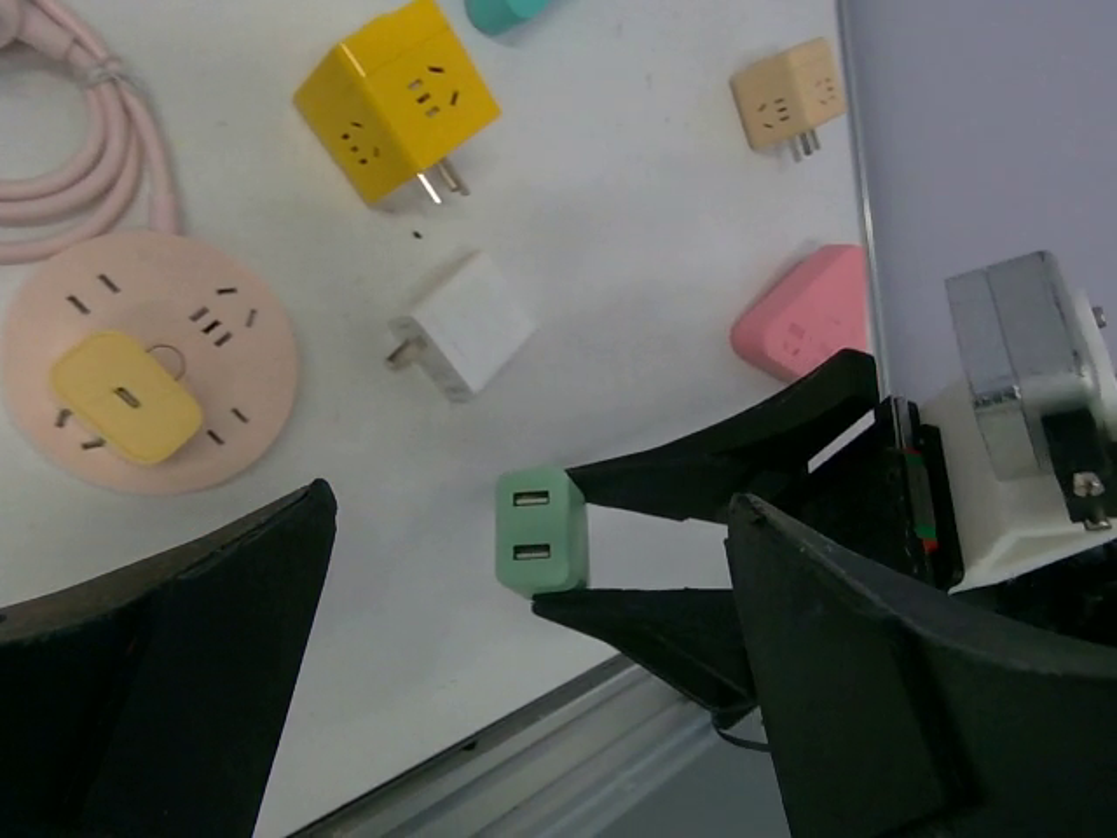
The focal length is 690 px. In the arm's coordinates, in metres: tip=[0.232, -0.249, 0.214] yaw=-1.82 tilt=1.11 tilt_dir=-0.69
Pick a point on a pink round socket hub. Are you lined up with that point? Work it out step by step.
Pink round socket hub: pixel (203, 313)
Spot straight below the gripper: (253, 481)
Offset right in the image: about -0.029 m
Offset up in the image: about 0.067 m
Image right, in the arm's axes = (cos(yaw), sin(yaw)) = (cos(-1.82), sin(-1.82)) = (-0.247, -0.969)
Image up, in the arm's axes = (-sin(yaw), cos(yaw)) = (0.969, -0.247)
Move = offset right * image right + offset up * image up = -0.029 * (-0.247, -0.969) + 0.067 * (0.969, -0.247) = (0.072, 0.012) m
New position = tip + move = (0.232, -0.249) + (0.072, 0.012) = (0.304, -0.237) m
Distance to move = sqrt(0.072^2 + 0.012^2) = 0.073 m
Lined up (within 0.02 m)? 0.073 >= 0.02, so no
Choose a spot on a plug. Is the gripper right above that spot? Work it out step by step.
Plug: pixel (397, 95)
Spot straight below the gripper: (253, 481)
Offset right in the image: about 0.032 m
Offset up in the image: about 0.163 m
Image right, in the arm's axes = (cos(yaw), sin(yaw)) = (cos(-1.82), sin(-1.82)) = (-0.247, -0.969)
Image up, in the arm's axes = (-sin(yaw), cos(yaw)) = (0.969, -0.247)
Move = offset right * image right + offset up * image up = 0.032 * (-0.247, -0.969) + 0.163 * (0.969, -0.247) = (0.150, -0.071) m
New position = tip + move = (0.232, -0.249) + (0.150, -0.071) = (0.382, -0.320) m
Distance to move = sqrt(0.150^2 + (-0.071)^2) = 0.166 m
Lined up (within 0.02 m)? 0.166 >= 0.02, so no
